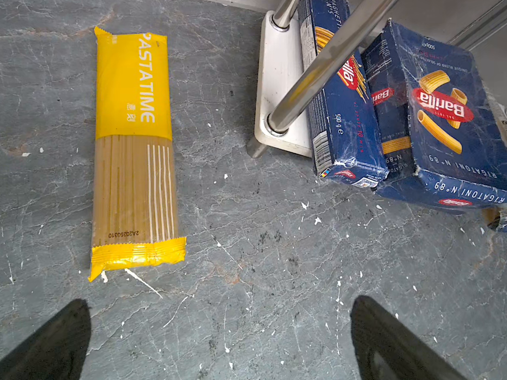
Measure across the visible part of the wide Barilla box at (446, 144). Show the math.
Real size ~ 20.9 cm
Opposite edges: (435, 40), (453, 207)
Apparent size = sqrt((453 - 435)**2 + (207 - 40)**2) = 168 px
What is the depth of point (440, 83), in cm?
33.4
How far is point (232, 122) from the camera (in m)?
0.372
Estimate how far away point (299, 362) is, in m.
0.282
